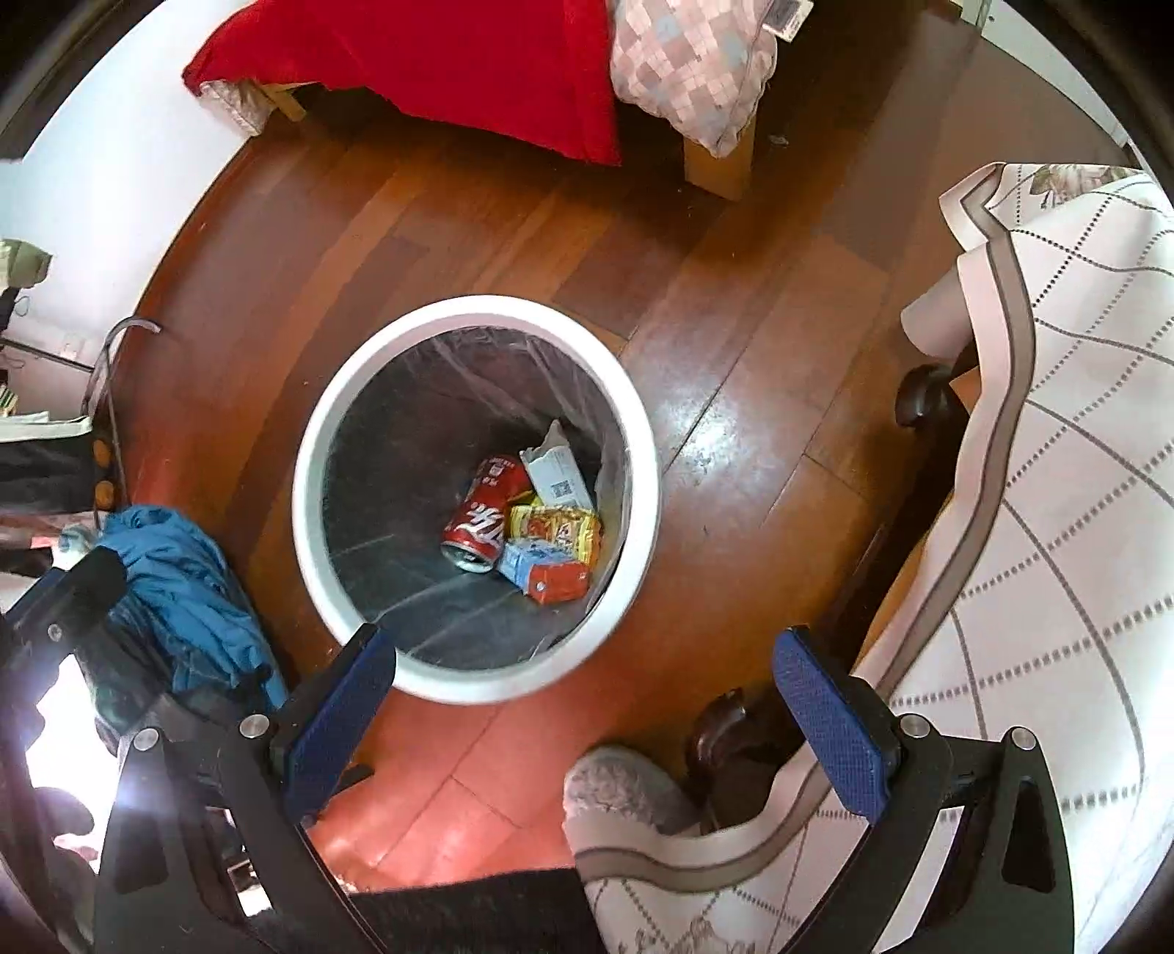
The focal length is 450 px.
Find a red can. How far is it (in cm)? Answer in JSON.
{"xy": [475, 534], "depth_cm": 39.4}
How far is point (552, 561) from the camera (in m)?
0.399
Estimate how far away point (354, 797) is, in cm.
53.8
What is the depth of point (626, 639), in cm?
48.5
